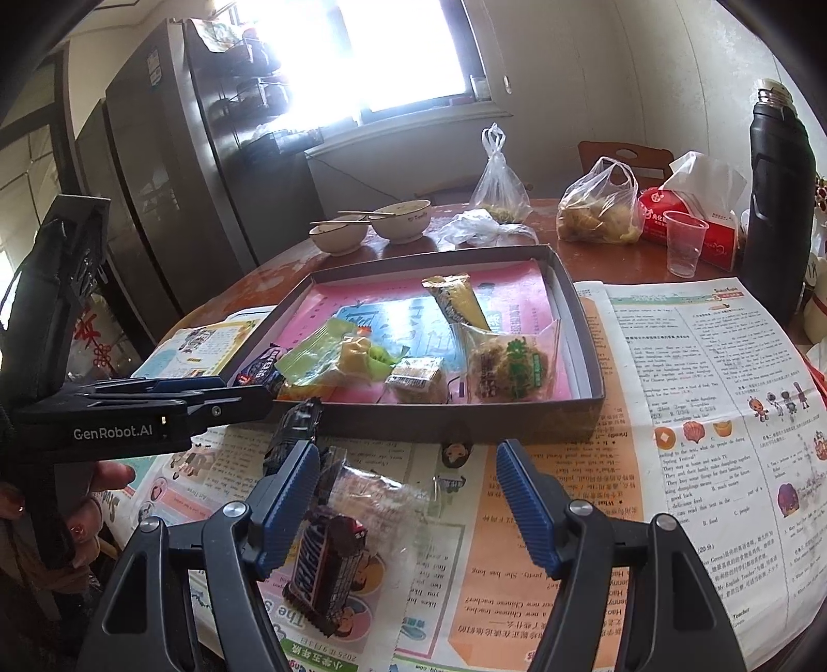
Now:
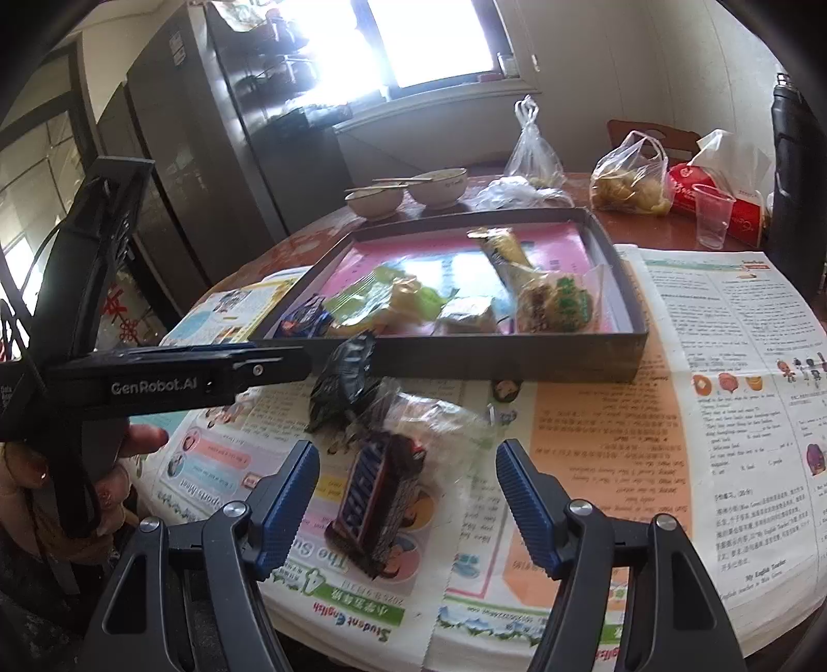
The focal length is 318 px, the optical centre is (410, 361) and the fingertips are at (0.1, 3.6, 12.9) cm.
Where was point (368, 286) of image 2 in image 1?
[320, 341]
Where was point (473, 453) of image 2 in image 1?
[416, 527]
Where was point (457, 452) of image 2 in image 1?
[400, 526]
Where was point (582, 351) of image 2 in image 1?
[533, 418]
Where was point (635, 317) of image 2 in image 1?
[593, 373]
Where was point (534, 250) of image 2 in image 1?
[494, 293]
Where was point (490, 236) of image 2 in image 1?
[444, 286]
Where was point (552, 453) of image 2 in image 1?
[499, 521]
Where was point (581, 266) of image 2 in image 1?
[542, 312]
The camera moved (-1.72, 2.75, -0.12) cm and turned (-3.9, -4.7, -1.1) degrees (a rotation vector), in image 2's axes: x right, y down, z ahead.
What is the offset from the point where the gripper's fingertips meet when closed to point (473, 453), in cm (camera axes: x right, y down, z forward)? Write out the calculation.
In image 1: (416, 527)
Lens distortion: too large to triangulate
Depth by eye ≈ 14.6 cm
Right of the camera ≈ 3.0 cm
Down from the camera ≈ 4.4 cm
From the fingertips = (right, down, depth) − fingertips = (3.0, 4.4, 14.6) − (0.1, 3.6, 12.9) = (2.9, 0.8, 1.7) cm
If I closed now, would that point be between the fingertips? maybe
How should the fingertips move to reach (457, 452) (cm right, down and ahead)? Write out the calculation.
In image 1: (400, 526)
Lens distortion: too large to triangulate
Depth by eye ≈ 14.3 cm
Right of the camera = (x − centre x) × depth / focal length = (457 − 410) × 14.3 / 318 = 2.1 cm
Down from the camera = (y − centre y) × depth / focal length = (452 − 361) × 14.3 / 318 = 4.1 cm
From the fingertips = (right, down, depth) − fingertips = (2.1, 4.1, 14.3) − (0.1, 3.6, 12.9) = (2.0, 0.5, 1.4) cm
If I closed now, would that point be between the fingertips? maybe
